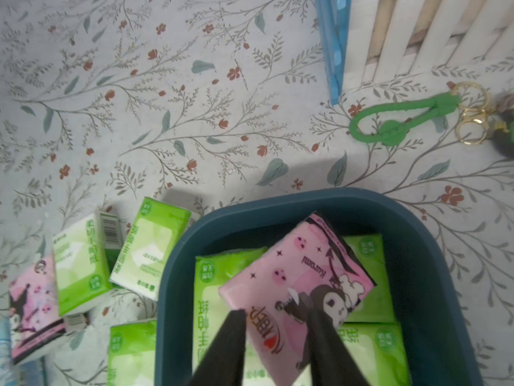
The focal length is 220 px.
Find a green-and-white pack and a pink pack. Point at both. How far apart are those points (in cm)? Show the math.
Green-and-white pack: at (162, 221), depth ≈ 19.6 cm
Pink pack: at (311, 270), depth ≈ 11.8 cm
Difference in the image plane ≈ 11.9 cm
Depth difference = 19.6 - 11.8 = 7.8 cm
Total distance = √(difference in the image plane² + depth difference²) = √(11.9² + 7.8²) = 14.2 cm
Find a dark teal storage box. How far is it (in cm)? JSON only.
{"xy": [253, 224], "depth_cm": 16.4}
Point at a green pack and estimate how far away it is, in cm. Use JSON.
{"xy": [133, 338], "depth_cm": 17.3}
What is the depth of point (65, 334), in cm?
19.8
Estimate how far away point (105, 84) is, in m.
0.298
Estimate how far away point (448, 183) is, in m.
0.181
